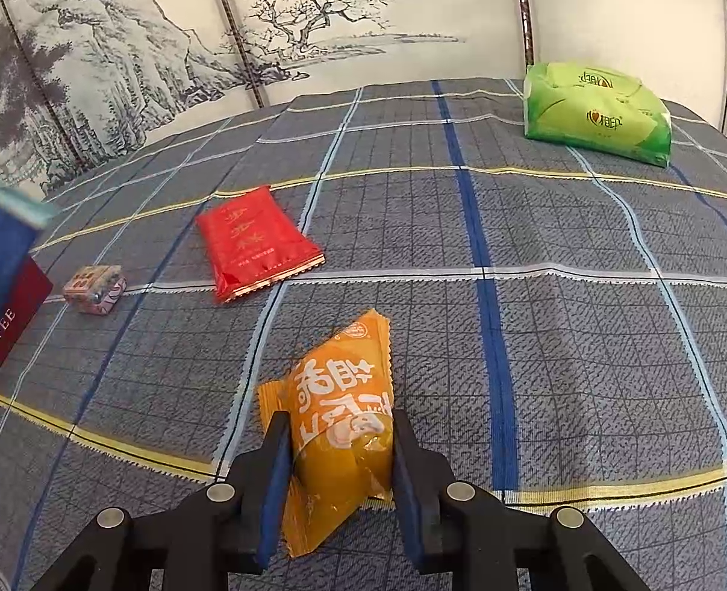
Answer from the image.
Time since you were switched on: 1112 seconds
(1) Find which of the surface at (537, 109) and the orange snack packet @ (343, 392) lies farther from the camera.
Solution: The surface at (537, 109) is deeper.
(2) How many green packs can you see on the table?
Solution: There is one green pack.
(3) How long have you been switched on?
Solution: 1112 seconds.
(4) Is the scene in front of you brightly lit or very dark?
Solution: Fairly bright and evenly lit.
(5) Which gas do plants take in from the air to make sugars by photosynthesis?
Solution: Plants take in carbon dioxide for photosynthesis.
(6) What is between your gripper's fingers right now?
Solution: An orange packet with white lettering is between my gripper's fingers.
